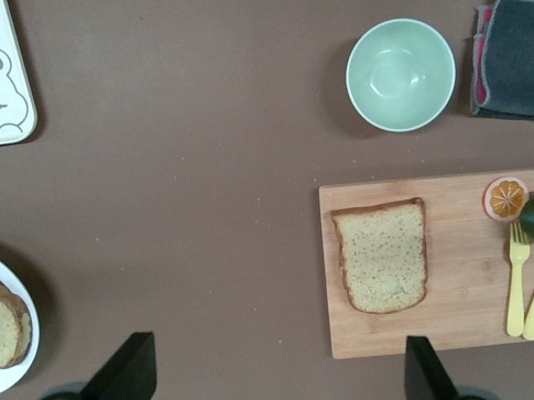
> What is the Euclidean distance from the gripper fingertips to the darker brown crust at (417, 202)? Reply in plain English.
The darker brown crust at (417, 202) sits 16 inches from the gripper's fingertips.
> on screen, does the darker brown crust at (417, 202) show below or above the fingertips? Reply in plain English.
In the image, the darker brown crust at (417, 202) is above the fingertips.
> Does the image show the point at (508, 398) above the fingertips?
No.
